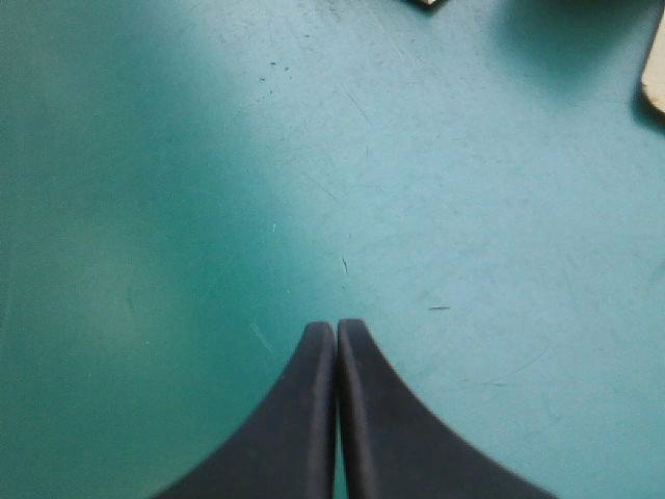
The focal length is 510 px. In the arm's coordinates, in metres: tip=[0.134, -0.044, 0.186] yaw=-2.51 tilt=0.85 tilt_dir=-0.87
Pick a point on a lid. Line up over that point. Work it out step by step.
Lid: at (655, 84)
Going straight down, the gripper lands at: (356, 423)
Gap right in the image ≈ 0.170 m
Gap up in the image ≈ 0.167 m
Image right, in the arm's axes = (cos(yaw), sin(yaw)) = (cos(-2.51), sin(-2.51)) = (-0.807, -0.590)
Image up, in the arm's axes = (-sin(yaw), cos(yaw)) = (0.590, -0.807)
Move = gap right * image right + gap up * image up = 0.170 * (-0.807, -0.590) + 0.167 * (0.590, -0.807) = (-0.039, -0.235) m
Goal = tip + move = (0.134, -0.044) + (-0.039, -0.235) = (0.095, -0.279) m
Length of the move = sqrt((-0.039)^2 + (-0.235)^2) = 0.238 m
Lined up to begin with (within 0.02 m)? 0.238 >= 0.02, so no
